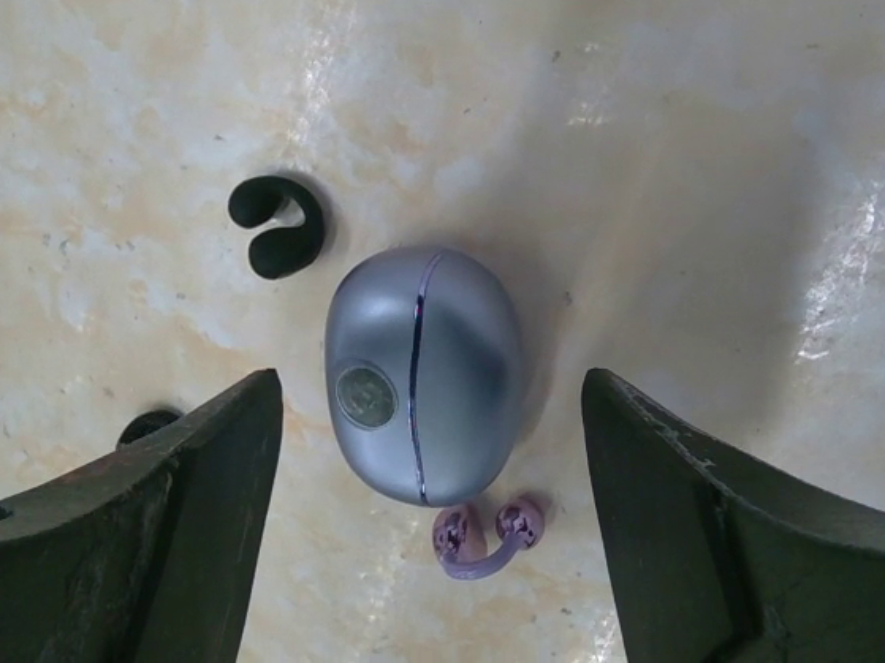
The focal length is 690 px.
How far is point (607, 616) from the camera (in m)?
0.184
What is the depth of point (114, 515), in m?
0.073
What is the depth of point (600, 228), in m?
0.155
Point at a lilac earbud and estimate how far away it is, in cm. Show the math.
Pixel: (456, 532)
Edge pixels: (434, 546), (541, 533)
Span in the image = √((541 - 434)² + (546 - 533)²) = 108 px
Physical span ≈ 2.8 cm
Distance from the camera = focal length · physical span / span in the image = 690 · 2.8 / 108 = 17.9 cm
